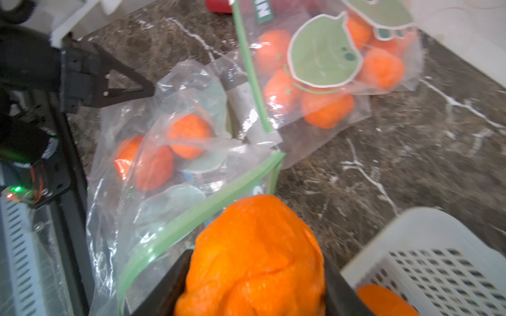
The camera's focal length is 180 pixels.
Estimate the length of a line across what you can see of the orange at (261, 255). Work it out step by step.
Actual span ≈ 5.8 cm
Endpoints: (192, 255), (322, 255)
Apparent span = 322 - 192 = 130 px
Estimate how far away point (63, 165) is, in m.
0.304
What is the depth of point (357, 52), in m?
0.256
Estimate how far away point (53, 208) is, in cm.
28.8
